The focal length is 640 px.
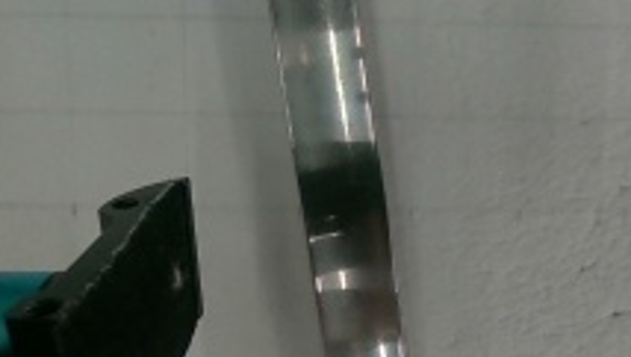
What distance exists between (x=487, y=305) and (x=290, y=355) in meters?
0.047

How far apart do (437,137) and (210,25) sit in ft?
0.177

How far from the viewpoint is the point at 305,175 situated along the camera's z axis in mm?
140

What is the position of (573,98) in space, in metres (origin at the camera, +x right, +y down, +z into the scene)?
(0.057, -0.017, 0.136)

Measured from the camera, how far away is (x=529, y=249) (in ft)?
0.468

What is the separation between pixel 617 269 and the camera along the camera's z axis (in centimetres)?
14.2

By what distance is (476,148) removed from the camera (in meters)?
0.139

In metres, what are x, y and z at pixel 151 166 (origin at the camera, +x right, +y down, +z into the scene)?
(-0.035, -0.003, 0.143)

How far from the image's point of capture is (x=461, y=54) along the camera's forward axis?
0.444 feet

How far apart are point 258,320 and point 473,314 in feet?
0.164

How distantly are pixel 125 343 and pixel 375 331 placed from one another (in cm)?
7.8

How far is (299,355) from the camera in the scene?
0.149 meters

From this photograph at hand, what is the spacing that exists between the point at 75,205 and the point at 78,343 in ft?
0.269

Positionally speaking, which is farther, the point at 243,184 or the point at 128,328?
the point at 243,184

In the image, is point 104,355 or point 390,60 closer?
point 104,355

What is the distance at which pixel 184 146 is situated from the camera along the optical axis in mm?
142

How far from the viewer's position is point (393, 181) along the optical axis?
141 mm

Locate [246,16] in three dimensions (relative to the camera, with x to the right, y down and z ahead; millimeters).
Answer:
(-14, -34, 137)

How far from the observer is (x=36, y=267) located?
0.147 metres

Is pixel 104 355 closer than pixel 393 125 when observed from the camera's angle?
Yes
